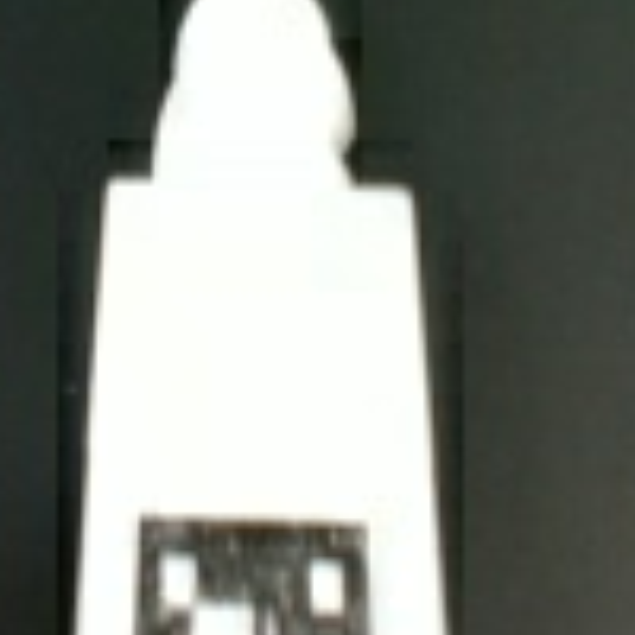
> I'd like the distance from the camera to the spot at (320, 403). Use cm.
9.1 cm
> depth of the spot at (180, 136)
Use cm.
11.5 cm
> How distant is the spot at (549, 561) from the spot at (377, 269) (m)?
0.037 m
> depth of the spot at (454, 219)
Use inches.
5.6 in
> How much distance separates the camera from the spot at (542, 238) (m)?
0.141 m
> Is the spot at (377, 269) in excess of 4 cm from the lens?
yes
